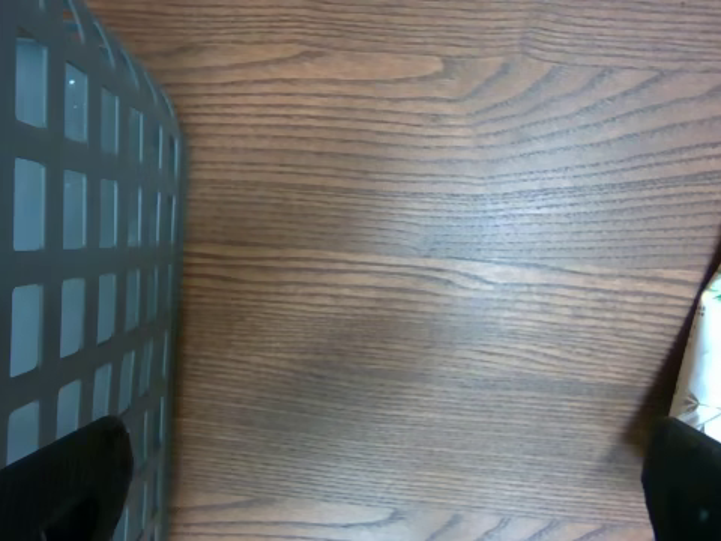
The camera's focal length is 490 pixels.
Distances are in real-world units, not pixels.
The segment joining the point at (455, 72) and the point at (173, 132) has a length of 7 inches.
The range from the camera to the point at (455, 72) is 12 inches.
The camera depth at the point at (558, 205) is 12 inches.
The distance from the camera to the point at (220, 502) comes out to 13 inches.
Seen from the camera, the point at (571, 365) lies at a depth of 12 inches.
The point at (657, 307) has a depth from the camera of 12 inches.
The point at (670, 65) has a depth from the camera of 11 inches.
